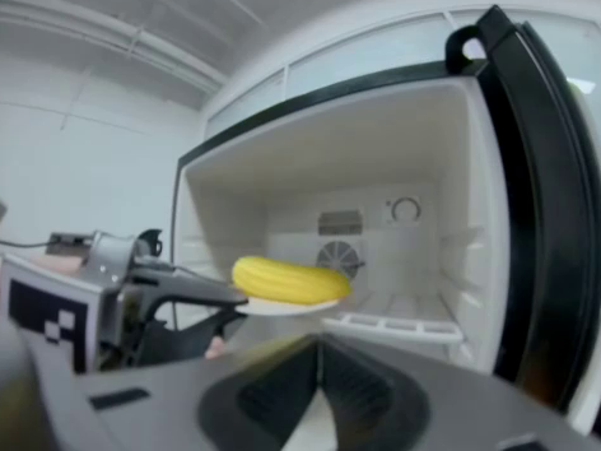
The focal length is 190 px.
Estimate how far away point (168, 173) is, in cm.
150.7
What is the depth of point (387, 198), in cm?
30.7
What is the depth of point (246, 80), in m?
1.282
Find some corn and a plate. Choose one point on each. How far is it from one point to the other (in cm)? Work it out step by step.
Corn: pixel (288, 280), depth ≈ 20.9 cm
Plate: pixel (288, 306), depth ≈ 19.0 cm
Gap in the image plane ≈ 2.3 cm
Depth gap = 20.9 - 19.0 = 1.9 cm
Total distance = √(gap in the image plane² + depth gap²) = √(2.3² + 1.9²) = 3.0 cm
